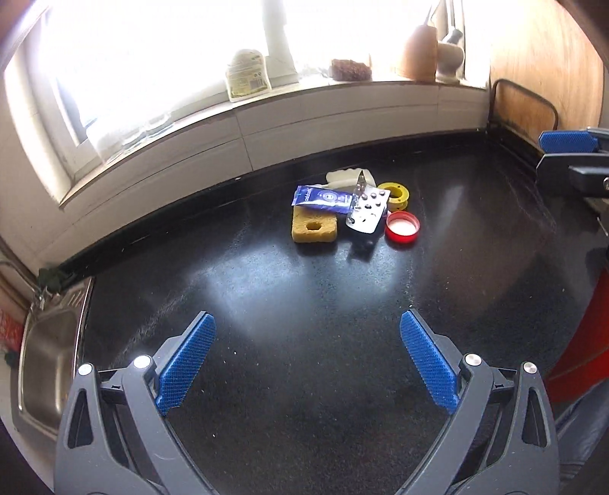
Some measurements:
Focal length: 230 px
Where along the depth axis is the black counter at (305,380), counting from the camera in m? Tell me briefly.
Relative to the camera, the black counter at (305,380) sits at a depth of 0.224 m.
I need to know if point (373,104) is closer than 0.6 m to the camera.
yes
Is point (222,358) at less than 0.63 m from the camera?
yes
